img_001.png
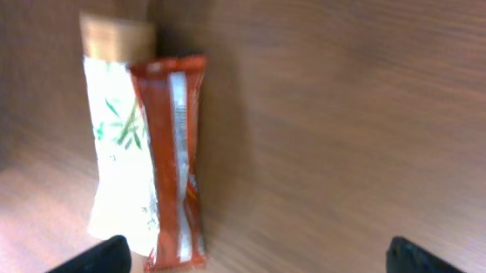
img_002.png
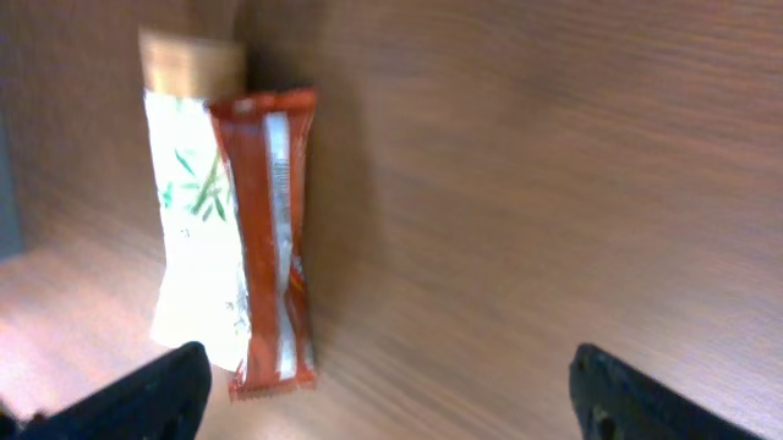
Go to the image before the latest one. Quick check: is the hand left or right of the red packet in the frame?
right
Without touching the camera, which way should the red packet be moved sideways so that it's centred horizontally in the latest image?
right
